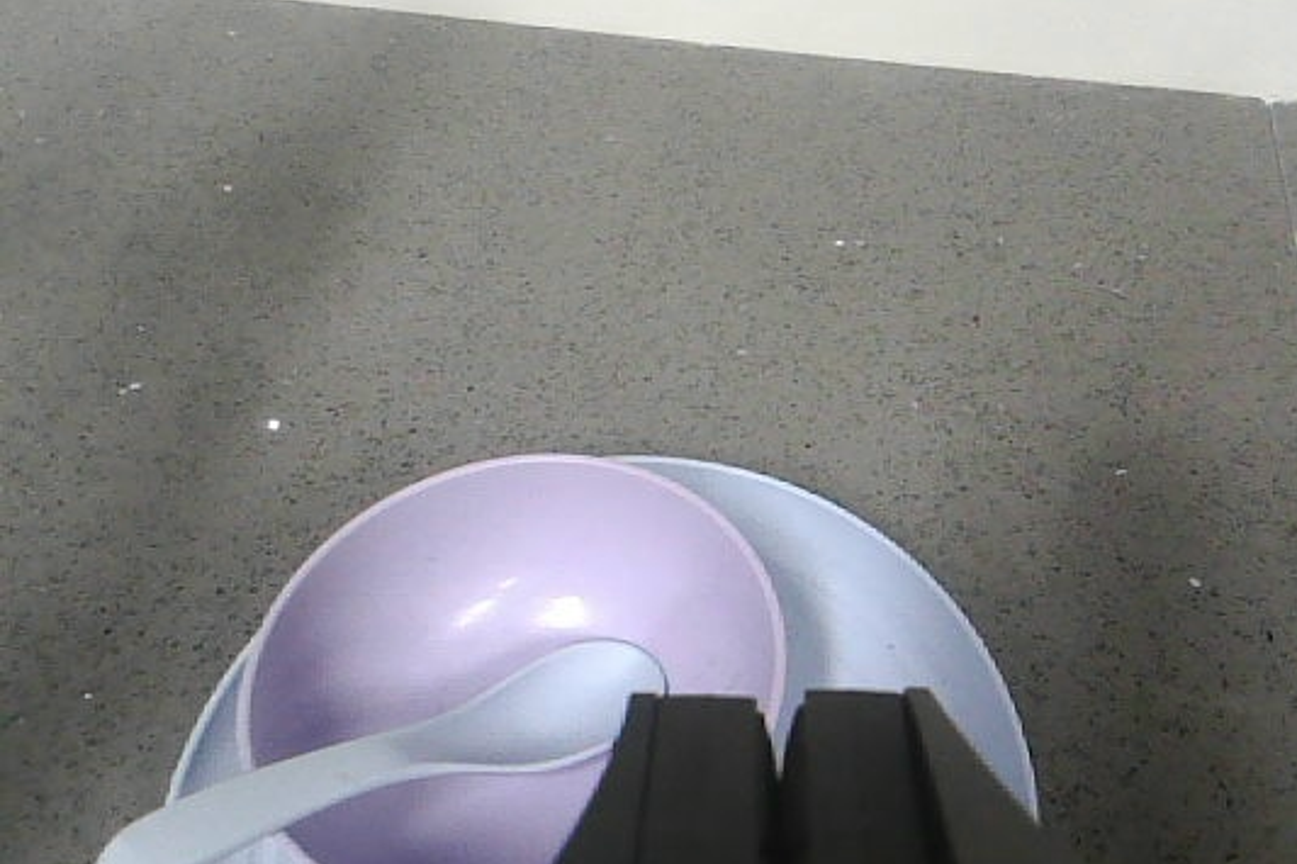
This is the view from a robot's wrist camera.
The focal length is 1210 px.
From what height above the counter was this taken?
The camera is 322 millimetres above the counter.
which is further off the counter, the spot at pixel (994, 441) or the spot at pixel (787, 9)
Of the spot at pixel (994, 441) and the spot at pixel (787, 9), the spot at pixel (787, 9) is higher.
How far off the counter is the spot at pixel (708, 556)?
Relative to the counter, the height of the spot at pixel (708, 556) is 50 millimetres.
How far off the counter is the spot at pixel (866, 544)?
Relative to the counter, the height of the spot at pixel (866, 544) is 28 millimetres.
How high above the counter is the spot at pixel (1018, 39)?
The spot at pixel (1018, 39) is 17 millimetres above the counter.
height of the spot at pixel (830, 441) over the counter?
The spot at pixel (830, 441) is 0 millimetres above the counter.
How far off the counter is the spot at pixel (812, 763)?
Measured up from the counter, the spot at pixel (812, 763) is at 227 millimetres.
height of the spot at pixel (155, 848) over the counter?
Relative to the counter, the height of the spot at pixel (155, 848) is 75 millimetres.
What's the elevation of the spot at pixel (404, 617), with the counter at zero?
Relative to the counter, the height of the spot at pixel (404, 617) is 34 millimetres.
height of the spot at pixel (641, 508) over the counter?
Measured up from the counter, the spot at pixel (641, 508) is at 52 millimetres.
